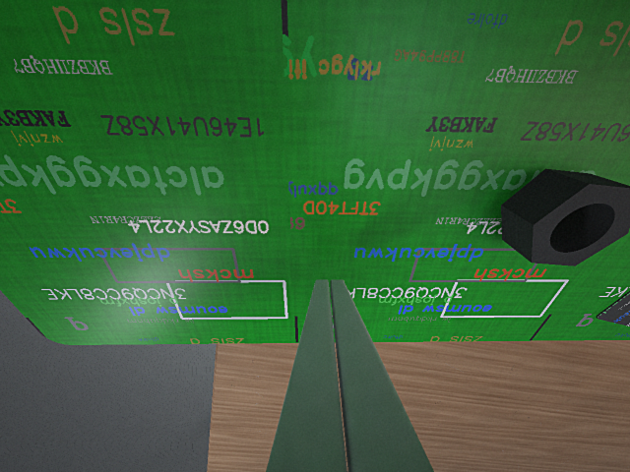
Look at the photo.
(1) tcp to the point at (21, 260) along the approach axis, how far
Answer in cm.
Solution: approximately 1.3 centimeters
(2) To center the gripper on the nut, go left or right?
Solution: right
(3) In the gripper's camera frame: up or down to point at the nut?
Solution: up
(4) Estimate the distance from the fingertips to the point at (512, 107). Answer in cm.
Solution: approximately 10.8 centimeters
